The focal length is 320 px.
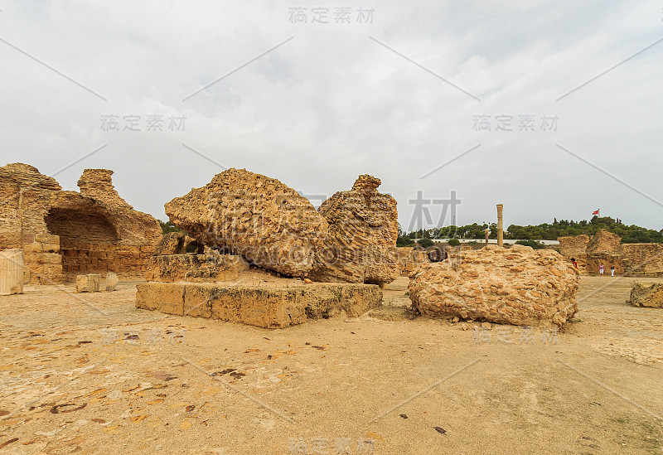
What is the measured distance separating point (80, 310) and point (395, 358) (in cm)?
531

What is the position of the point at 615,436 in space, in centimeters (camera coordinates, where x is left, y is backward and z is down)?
(-146, -163, 108)

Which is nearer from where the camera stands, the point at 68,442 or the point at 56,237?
the point at 68,442

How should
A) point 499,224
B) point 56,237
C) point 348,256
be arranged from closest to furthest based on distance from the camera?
1. point 348,256
2. point 56,237
3. point 499,224

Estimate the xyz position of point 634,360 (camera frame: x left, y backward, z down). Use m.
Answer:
(-2.76, -2.88, 1.21)

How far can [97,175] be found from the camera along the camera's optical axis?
46.7 ft

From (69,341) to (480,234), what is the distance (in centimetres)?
5808

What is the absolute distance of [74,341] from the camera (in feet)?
10.5

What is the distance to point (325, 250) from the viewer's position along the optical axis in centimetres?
810

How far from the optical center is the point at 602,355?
3018mm

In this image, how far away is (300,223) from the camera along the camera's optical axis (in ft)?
19.7

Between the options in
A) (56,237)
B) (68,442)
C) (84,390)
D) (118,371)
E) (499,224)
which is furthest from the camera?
(499,224)

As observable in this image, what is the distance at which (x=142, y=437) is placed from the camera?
1.55 meters

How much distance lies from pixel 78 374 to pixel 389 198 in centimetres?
837

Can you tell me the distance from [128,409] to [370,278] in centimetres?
778

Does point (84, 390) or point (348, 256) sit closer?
point (84, 390)

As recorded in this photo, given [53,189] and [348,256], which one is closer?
[348,256]

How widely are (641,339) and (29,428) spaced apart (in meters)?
5.52

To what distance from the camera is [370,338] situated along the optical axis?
3686 millimetres

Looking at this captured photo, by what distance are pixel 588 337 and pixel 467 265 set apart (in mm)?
1579

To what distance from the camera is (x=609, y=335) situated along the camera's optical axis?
3941 millimetres

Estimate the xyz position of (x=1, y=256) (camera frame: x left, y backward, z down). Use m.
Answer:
(7.79, -7.45, 0.68)

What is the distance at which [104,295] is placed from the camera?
7703 millimetres
